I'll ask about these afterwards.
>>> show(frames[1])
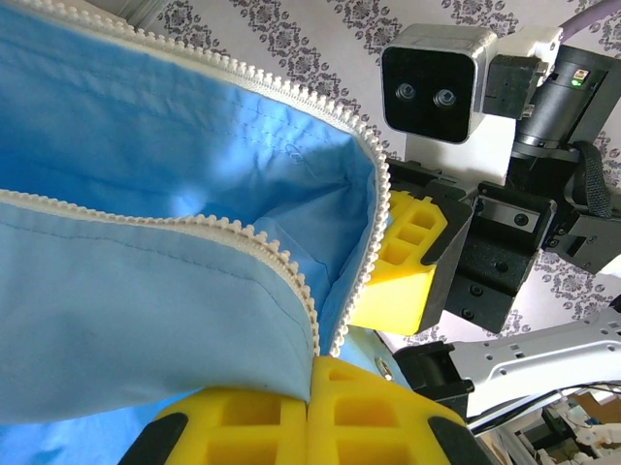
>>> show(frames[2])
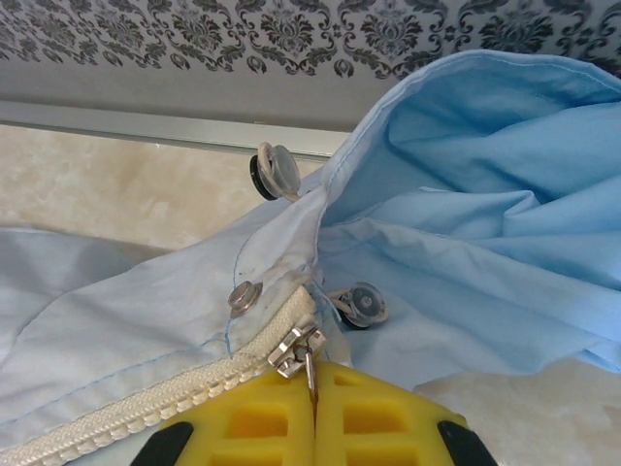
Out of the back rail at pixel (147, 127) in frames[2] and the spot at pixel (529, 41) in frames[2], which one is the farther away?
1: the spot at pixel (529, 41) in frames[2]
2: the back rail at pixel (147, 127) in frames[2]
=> 2
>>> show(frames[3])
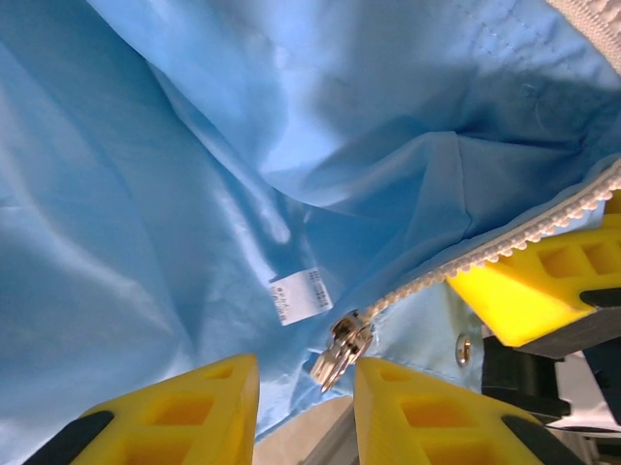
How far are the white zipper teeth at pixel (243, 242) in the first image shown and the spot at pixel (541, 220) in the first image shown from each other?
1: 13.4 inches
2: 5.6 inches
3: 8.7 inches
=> 2
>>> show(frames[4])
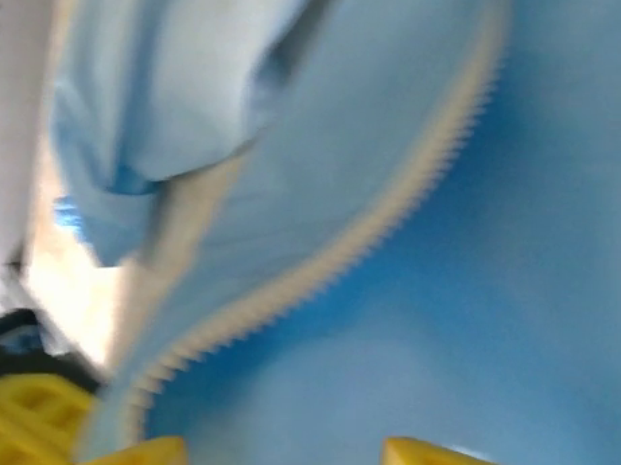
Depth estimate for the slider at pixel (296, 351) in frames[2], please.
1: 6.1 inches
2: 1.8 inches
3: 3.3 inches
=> 3
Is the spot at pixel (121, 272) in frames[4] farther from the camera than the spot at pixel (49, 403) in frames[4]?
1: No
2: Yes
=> 2
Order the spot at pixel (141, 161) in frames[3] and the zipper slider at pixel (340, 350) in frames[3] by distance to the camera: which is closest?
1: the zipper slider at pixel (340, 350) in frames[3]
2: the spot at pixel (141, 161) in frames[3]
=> 1
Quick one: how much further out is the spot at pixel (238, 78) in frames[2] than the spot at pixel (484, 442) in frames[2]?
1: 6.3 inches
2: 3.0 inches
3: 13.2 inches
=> 2
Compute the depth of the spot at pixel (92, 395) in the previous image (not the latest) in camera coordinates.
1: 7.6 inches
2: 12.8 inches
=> 1
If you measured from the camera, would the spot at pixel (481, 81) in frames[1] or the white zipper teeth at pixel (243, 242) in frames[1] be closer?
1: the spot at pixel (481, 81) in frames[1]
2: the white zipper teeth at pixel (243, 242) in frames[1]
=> 2
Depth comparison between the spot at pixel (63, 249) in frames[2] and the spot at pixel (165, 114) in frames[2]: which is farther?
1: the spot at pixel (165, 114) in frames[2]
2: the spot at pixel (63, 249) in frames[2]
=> 1
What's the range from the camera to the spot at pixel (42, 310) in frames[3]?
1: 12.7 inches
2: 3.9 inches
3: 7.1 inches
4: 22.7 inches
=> 3
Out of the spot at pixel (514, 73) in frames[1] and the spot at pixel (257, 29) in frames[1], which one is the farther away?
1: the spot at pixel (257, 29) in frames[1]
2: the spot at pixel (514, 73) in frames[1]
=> 1
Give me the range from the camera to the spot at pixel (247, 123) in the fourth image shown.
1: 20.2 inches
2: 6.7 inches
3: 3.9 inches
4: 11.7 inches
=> 4
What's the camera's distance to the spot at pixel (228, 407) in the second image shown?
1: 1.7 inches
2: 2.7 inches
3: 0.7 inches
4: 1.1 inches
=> 2
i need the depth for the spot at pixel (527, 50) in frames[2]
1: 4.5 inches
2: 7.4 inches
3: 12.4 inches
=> 2
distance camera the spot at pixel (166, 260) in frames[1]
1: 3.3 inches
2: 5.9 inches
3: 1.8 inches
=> 1
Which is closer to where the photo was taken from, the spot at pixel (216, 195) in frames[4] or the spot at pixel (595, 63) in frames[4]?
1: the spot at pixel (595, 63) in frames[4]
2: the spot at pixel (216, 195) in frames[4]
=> 1
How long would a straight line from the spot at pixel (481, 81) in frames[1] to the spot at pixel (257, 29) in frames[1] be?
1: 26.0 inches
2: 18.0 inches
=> 1
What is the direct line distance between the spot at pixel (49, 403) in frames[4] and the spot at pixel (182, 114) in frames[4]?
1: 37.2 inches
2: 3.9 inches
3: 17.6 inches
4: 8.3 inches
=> 4
